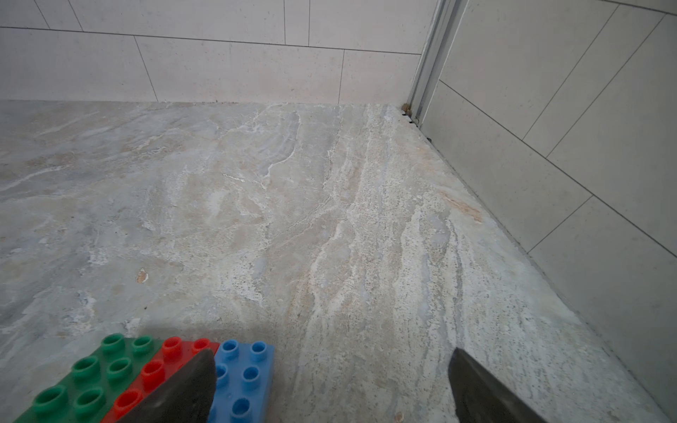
> State the gripper-frame displacement from the fingertips to the green brick at (x=78, y=400).
a. right by 105 mm; down by 18 mm; back by 6 mm
b. left by 105 mm; down by 18 mm; back by 6 mm
b
> What's the left-right, up-down, front-back correction to get the jaws on the blue brick at (x=243, y=360)?
a. left by 48 mm; down by 34 mm; forward by 23 mm
b. right by 48 mm; up by 34 mm; forward by 23 mm
c. right by 48 mm; down by 34 mm; forward by 23 mm
d. left by 48 mm; up by 34 mm; forward by 23 mm
a
